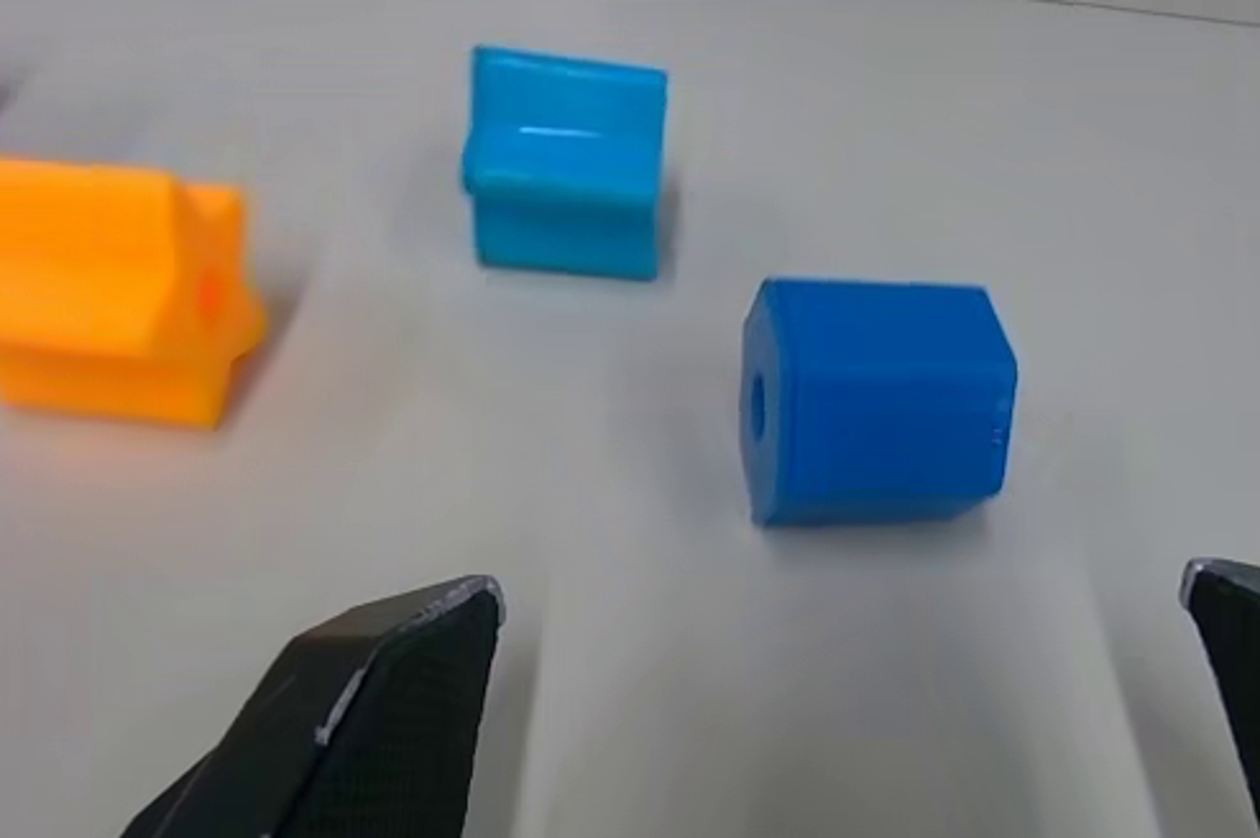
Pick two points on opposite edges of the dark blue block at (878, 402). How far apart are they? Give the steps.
Physical size ≈ 3.8 cm
Edges: (739, 402), (1013, 402)
Size in pixels = 1013 - 739 = 274 px
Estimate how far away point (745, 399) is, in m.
0.145
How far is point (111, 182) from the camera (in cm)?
11.9
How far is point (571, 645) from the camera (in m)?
0.126
